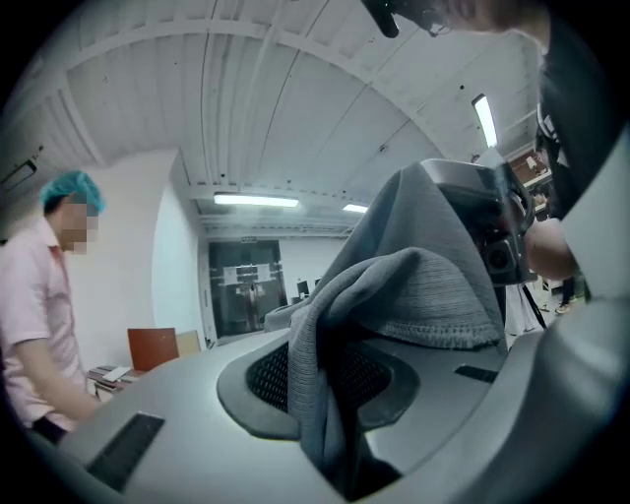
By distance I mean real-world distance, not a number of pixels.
point-to-point distance pixel (288, 218)–pixel (297, 192) ... 0.82 m
range to pixel (283, 238) ... 4.34 m
distance pixel (352, 180) to pixel (306, 203) ... 0.99 m
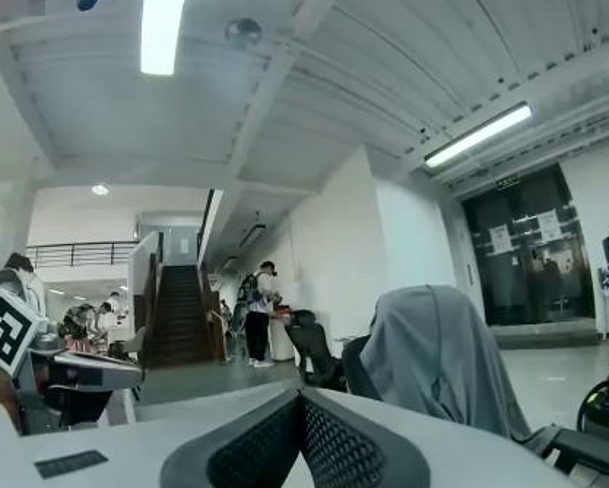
point-to-point distance pixel (278, 320)–pixel (254, 254) ... 2.87 m
range to pixel (380, 197) ... 2.39 m
distance pixel (257, 297) to pixel (213, 218) ... 1.52 m
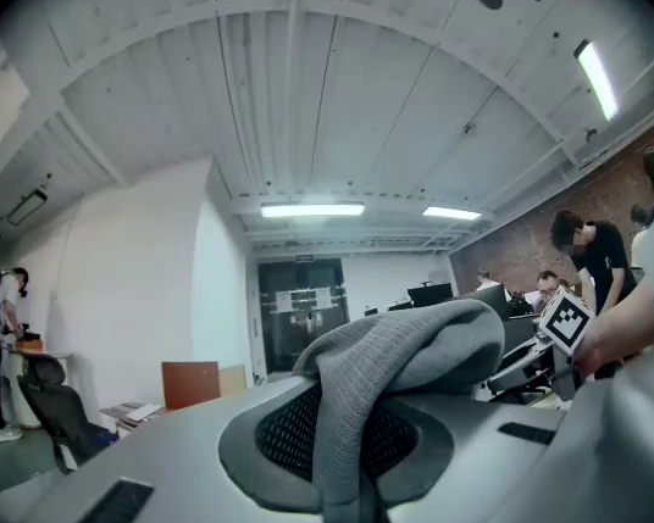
point-to-point distance pixel (463, 254)–pixel (419, 224) ... 1.86 m
range to pixel (168, 193) ... 1.42 m
distance pixel (168, 193) to pixel (311, 167) ... 1.54 m
